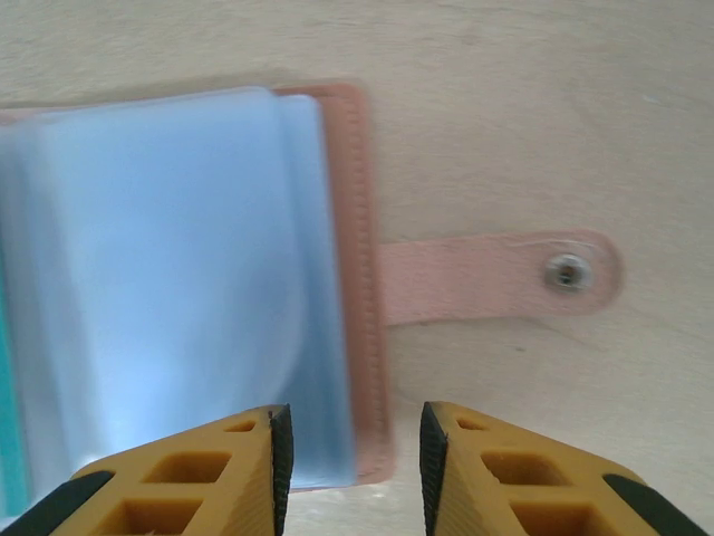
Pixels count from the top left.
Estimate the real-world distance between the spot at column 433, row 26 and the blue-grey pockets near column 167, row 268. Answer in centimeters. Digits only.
9.1
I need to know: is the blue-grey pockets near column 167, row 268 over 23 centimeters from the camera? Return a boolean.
False
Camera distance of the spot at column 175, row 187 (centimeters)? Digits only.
10.2
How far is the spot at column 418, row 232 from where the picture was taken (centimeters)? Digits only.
11.8
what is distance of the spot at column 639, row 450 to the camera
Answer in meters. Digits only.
0.126
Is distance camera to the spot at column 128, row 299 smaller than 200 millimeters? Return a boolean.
True
